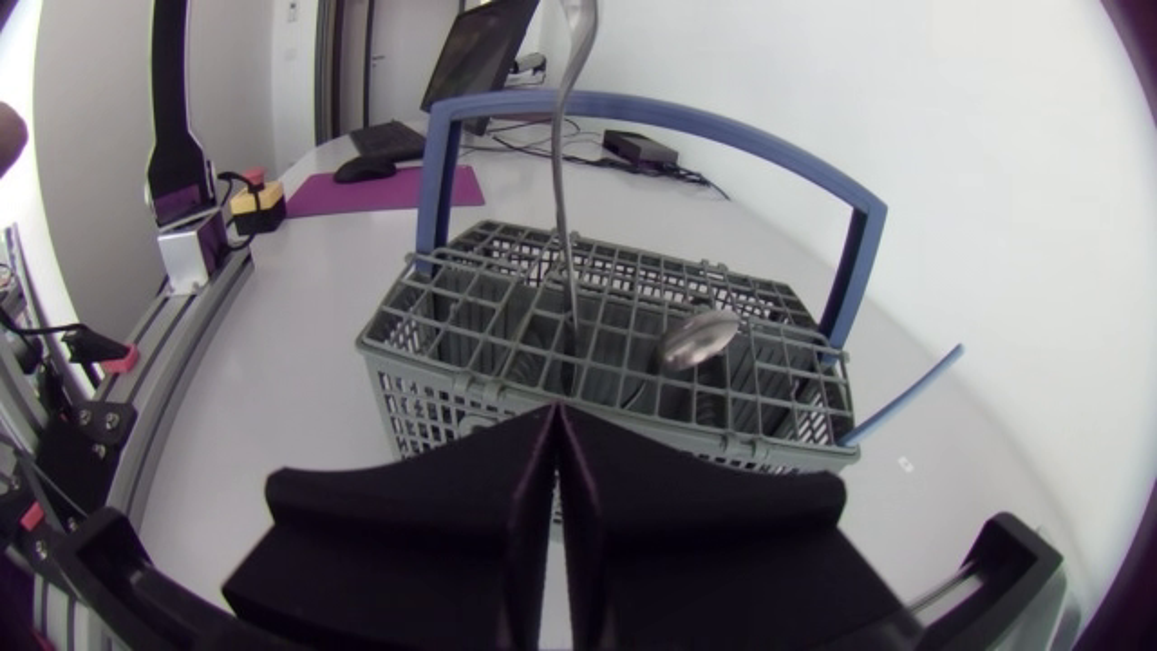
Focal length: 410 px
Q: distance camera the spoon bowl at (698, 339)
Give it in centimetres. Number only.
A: 14.9
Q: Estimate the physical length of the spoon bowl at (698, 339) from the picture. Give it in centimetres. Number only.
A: 3.5
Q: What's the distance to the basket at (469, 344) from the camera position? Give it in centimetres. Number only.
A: 16.3
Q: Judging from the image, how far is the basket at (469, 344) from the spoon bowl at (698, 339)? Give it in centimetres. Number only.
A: 9.0
